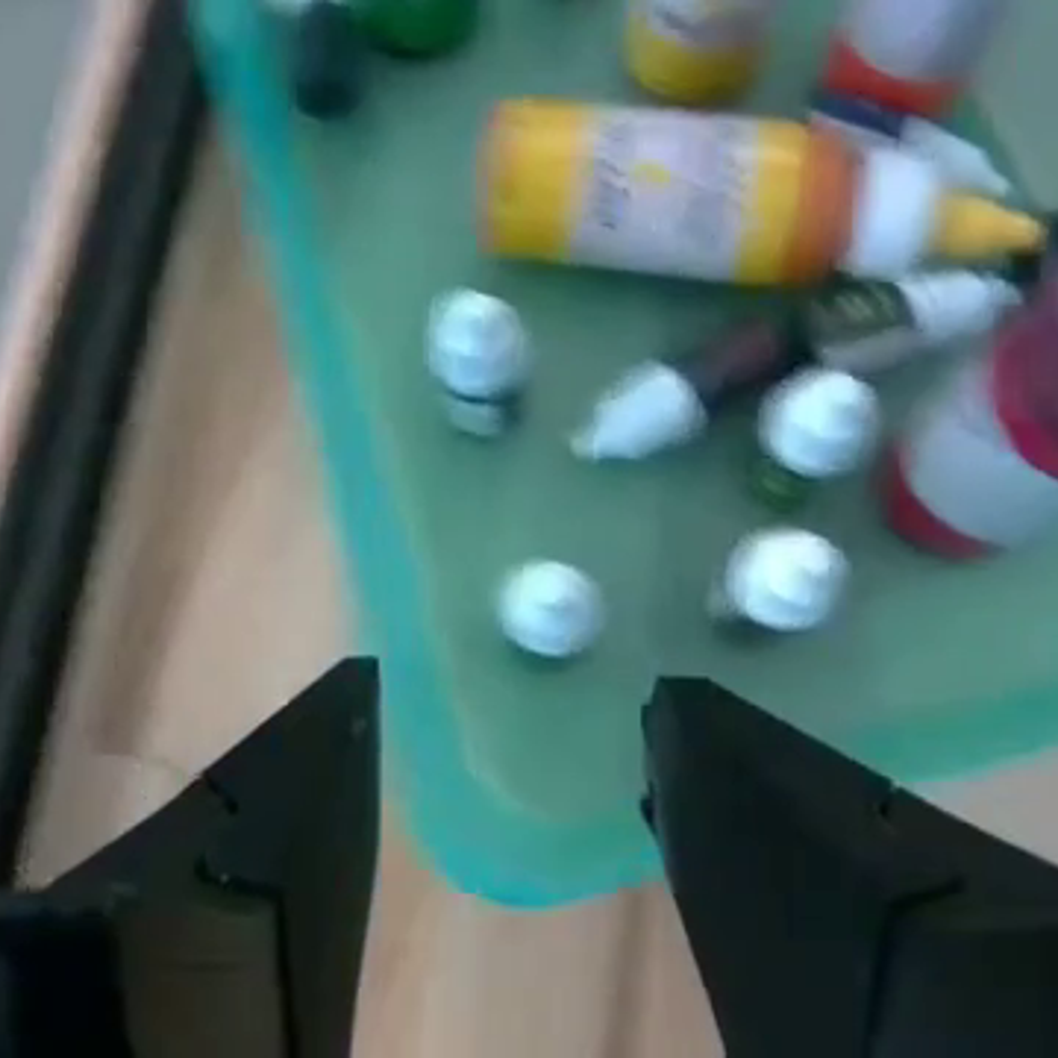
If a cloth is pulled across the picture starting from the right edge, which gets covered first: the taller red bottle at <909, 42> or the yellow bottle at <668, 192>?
the taller red bottle
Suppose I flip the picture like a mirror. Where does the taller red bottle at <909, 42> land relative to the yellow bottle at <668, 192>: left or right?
left
